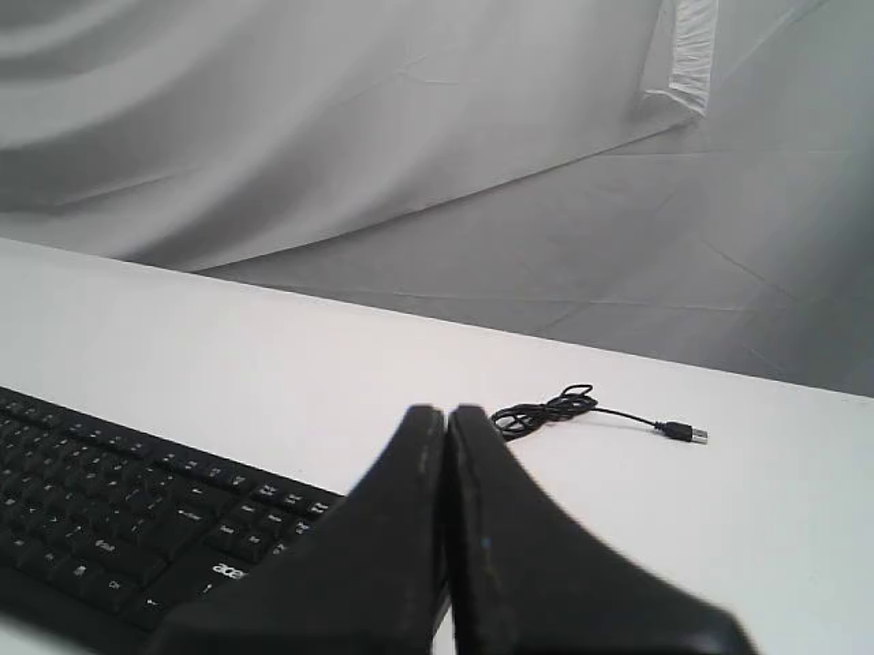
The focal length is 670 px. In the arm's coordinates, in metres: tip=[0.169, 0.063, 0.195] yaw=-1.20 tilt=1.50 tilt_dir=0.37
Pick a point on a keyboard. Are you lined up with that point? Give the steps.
Keyboard: at (126, 521)
Going straight down, the gripper lands: below the image
Gap right in the image ~ -0.172 m
Gap up in the image ~ 0.209 m
Image right, in the arm's axes = (cos(yaw), sin(yaw)) = (cos(-1.20), sin(-1.20)) = (0.362, -0.932)
Image up, in the arm's axes = (-sin(yaw), cos(yaw)) = (0.932, 0.362)
Move = gap right * image right + gap up * image up = -0.172 * (0.362, -0.932) + 0.209 * (0.932, 0.362) = (0.133, 0.236) m
Goal = tip + move = (0.169, 0.063) + (0.133, 0.236) = (0.302, 0.299) m
Distance to move = sqrt(0.133**2 + 0.236**2) = 0.271 m
Lined up (within 0.02 m)? 0.271 >= 0.02, so no
